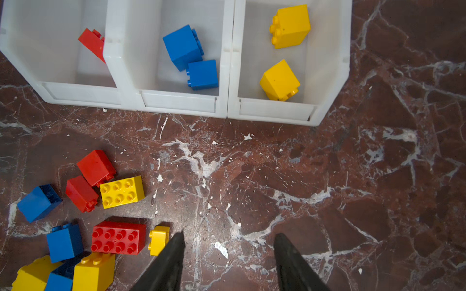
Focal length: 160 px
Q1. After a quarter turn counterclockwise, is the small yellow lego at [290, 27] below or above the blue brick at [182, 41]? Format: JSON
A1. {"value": "above"}

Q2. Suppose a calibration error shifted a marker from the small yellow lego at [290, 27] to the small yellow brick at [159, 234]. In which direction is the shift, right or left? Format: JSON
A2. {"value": "left"}

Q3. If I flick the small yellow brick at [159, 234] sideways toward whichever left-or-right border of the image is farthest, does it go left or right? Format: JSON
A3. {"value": "right"}

